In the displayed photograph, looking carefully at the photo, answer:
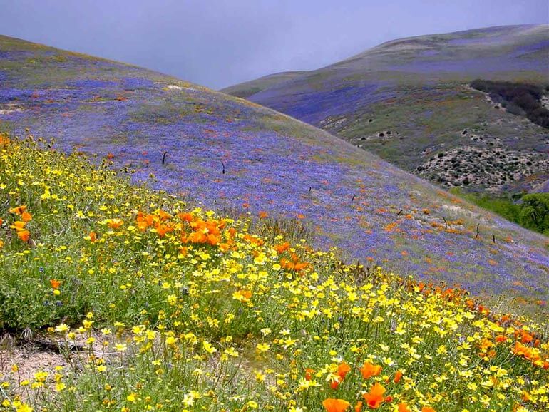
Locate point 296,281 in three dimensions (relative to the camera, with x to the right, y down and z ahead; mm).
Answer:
(220, 762, 4590)

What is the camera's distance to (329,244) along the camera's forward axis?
12961mm

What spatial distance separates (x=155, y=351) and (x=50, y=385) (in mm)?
802

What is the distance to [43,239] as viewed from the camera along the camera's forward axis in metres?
4.67

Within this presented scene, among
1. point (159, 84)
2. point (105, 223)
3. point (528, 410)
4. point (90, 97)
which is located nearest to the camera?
point (528, 410)

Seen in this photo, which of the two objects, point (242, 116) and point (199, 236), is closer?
point (199, 236)

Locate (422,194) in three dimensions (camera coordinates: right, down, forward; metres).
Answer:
(7.55, -0.60, 23.12)

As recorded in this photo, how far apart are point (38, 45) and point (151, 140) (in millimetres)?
29561

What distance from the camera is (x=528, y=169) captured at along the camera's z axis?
42.8 m

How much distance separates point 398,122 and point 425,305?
2037 inches

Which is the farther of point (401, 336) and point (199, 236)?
point (199, 236)

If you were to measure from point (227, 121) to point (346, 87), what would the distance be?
156ft

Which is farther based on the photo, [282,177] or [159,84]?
[159,84]

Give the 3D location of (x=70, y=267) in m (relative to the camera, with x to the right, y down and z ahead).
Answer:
(-1.82, 0.55, 4.06)

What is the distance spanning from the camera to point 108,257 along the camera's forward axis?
14.8 feet

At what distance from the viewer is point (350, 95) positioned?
2643 inches

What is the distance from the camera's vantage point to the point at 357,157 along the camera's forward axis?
2817 cm

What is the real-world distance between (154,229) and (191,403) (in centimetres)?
306

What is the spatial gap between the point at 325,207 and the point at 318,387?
14.4m

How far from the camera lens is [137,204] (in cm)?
654

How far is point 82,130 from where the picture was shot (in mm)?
21922

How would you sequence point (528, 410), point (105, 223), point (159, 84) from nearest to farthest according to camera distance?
point (528, 410)
point (105, 223)
point (159, 84)

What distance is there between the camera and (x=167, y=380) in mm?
2893
